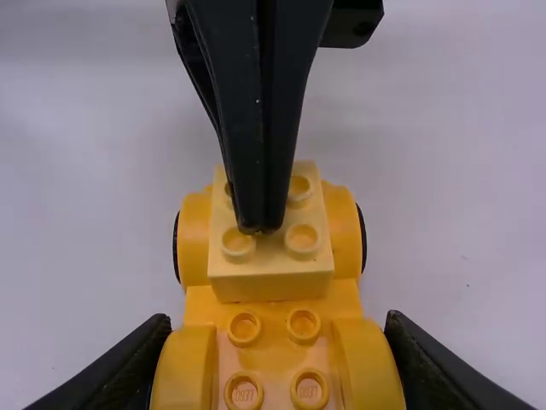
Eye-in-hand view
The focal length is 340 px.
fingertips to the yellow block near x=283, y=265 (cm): 2
